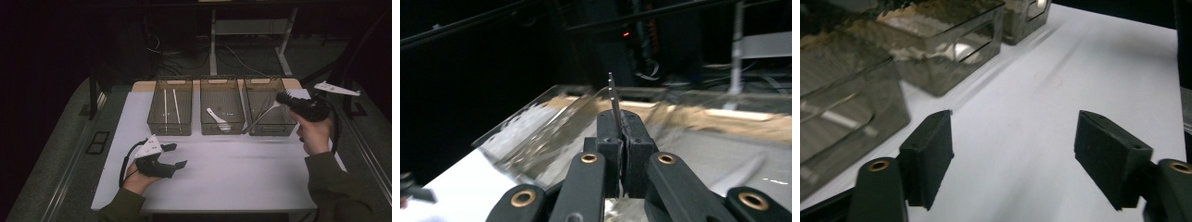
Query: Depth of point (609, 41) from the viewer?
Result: 1.38 m.
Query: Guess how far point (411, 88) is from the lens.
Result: 0.94 m.
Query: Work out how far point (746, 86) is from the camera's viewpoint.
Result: 1.49 m.
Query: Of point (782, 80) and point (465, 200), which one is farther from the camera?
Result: Point (782, 80).
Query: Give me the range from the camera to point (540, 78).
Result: 1.47 m.
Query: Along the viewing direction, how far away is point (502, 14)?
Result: 1.14 m.
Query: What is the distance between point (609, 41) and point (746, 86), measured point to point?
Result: 1.08 m.
